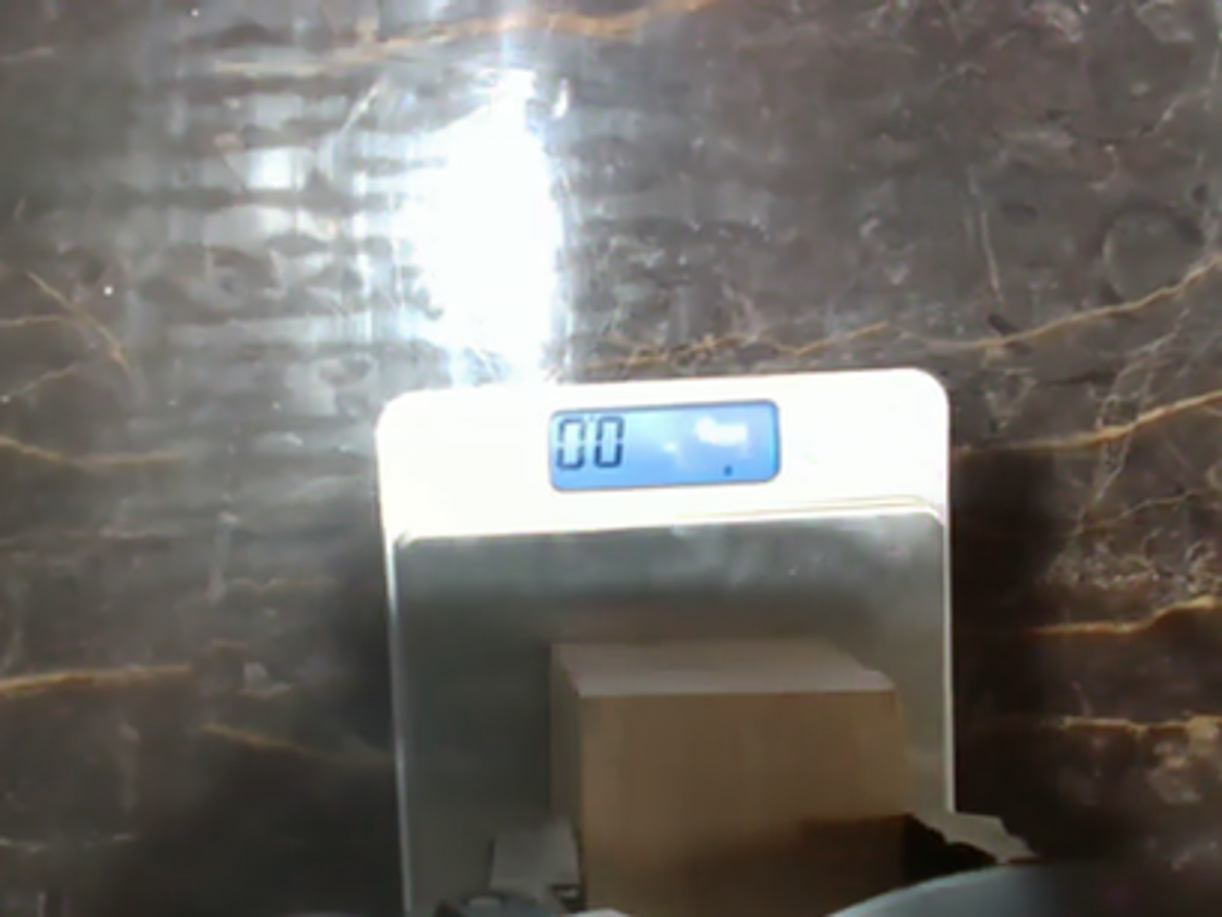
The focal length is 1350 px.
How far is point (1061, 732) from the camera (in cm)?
26.9
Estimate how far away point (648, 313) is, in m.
0.26
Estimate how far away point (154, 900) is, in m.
0.26
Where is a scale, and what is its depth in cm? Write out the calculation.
Pixel: (699, 507)
Endpoints: (389, 652), (949, 618)
Size in the image = √((949 − 389)² + (652 − 618)²) = 561 px
Actual size ≈ 10.6 cm
Depth = focal length × actual size / size in the image = 1350 × 10.6 / 561 = 25.5 cm
